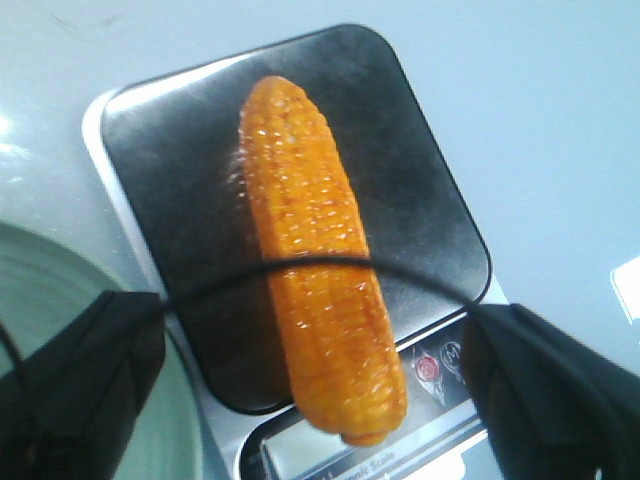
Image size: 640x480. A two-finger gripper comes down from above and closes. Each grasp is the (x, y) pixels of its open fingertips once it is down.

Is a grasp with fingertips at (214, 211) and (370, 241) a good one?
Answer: Yes

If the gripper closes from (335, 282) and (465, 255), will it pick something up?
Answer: No

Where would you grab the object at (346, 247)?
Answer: [[227, 272], [370, 241]]

